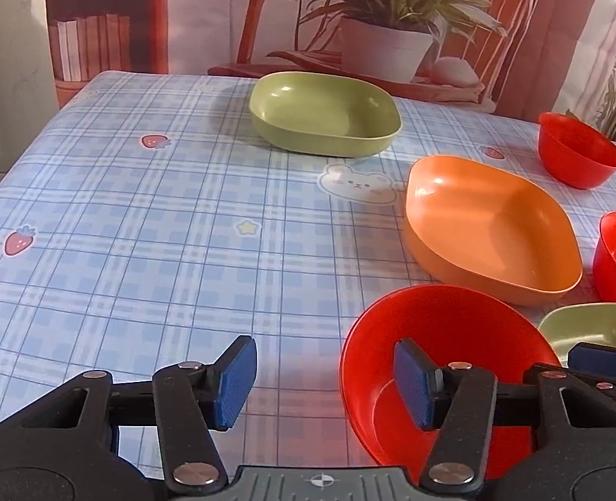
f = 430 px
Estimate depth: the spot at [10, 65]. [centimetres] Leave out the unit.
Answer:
88.8
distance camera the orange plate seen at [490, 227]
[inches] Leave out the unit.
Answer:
13.6
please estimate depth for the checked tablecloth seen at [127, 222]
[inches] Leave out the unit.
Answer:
11.8
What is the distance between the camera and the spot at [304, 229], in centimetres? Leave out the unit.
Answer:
31.9
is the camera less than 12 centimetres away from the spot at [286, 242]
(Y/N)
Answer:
N
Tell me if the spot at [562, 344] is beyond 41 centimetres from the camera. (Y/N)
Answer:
N
